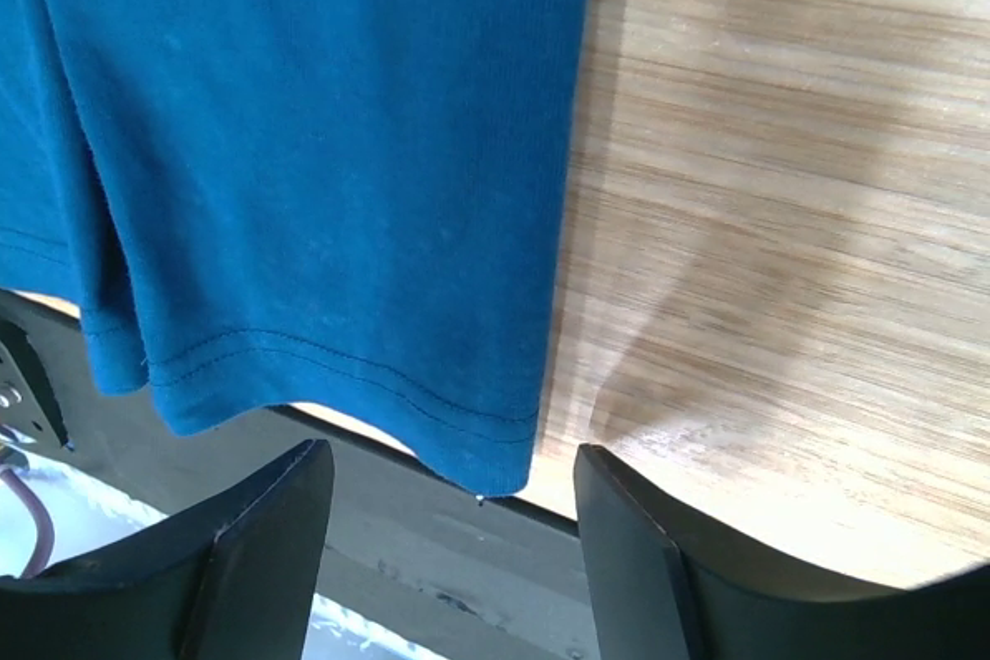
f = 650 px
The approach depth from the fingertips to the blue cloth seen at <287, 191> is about 4.0 cm.
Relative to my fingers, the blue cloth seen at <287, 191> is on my left.
